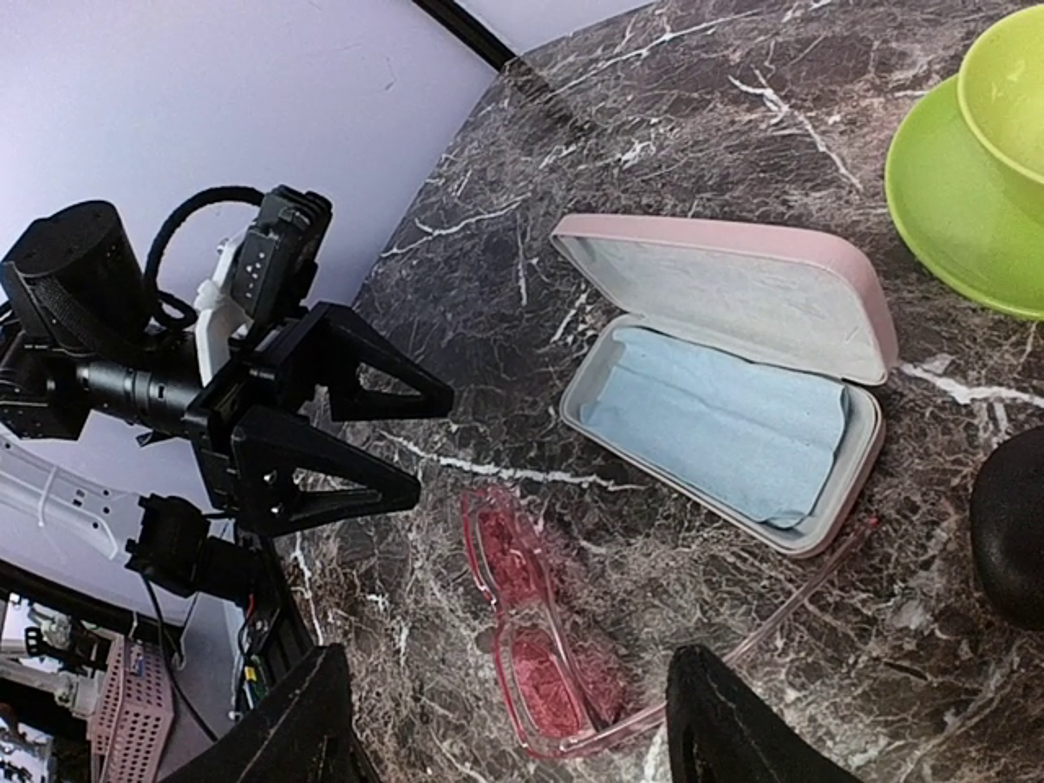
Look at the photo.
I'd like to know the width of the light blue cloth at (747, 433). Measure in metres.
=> 0.058 metres
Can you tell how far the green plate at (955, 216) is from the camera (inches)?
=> 7.0 inches
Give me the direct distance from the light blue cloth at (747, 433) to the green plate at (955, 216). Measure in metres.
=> 0.137 metres
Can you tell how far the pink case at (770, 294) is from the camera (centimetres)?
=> 20.0 centimetres
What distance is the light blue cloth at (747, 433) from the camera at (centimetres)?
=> 22.3 centimetres
